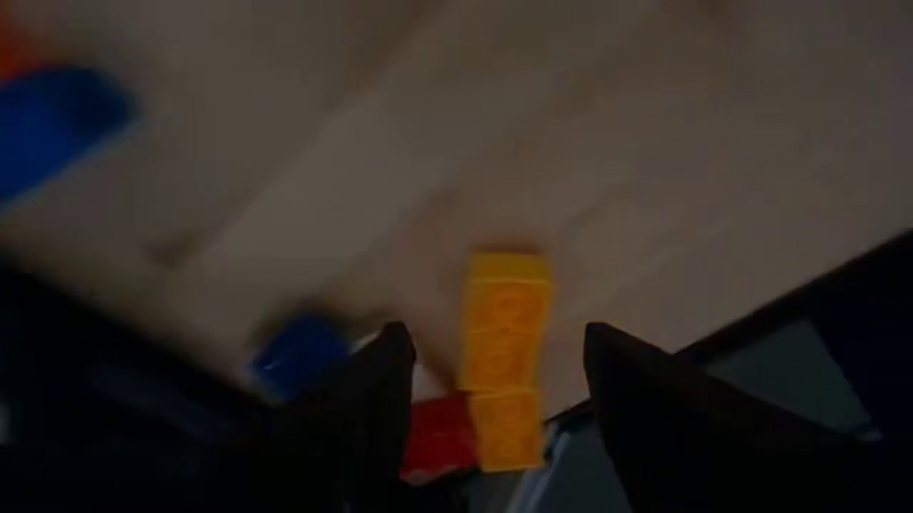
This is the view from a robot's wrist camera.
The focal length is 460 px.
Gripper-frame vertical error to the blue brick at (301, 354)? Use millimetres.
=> 55 mm down
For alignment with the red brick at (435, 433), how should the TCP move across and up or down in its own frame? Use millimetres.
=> 23 mm to the left and 109 mm down
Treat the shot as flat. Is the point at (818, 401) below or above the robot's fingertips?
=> below
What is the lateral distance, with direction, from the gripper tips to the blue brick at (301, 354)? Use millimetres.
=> 82 mm to the left
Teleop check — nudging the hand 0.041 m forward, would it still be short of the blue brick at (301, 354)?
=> yes
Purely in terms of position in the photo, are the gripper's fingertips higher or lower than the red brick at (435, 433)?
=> higher
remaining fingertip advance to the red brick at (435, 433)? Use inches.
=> 3.8 in
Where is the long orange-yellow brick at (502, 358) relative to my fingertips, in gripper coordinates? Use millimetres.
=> 9 mm to the right, 56 mm down and 82 mm forward
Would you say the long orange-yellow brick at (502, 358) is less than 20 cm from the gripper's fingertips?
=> yes
